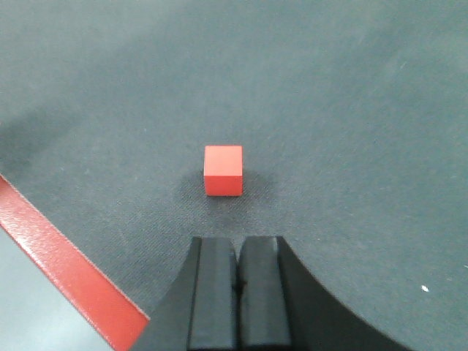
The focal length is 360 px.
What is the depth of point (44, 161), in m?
0.373
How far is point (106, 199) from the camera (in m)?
0.346
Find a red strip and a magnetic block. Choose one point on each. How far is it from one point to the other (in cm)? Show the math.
Red strip: pixel (66, 263), depth ~ 30.7 cm
Magnetic block: pixel (223, 169), depth ~ 32.6 cm
Gap across the image ~ 15.3 cm
Depth gap = 32.6 - 30.7 = 1.9 cm
Straight-line distance = sqrt(gap across the image**2 + depth gap**2) = sqrt(15.3**2 + 1.9**2) = 15.4 cm
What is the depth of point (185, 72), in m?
0.460
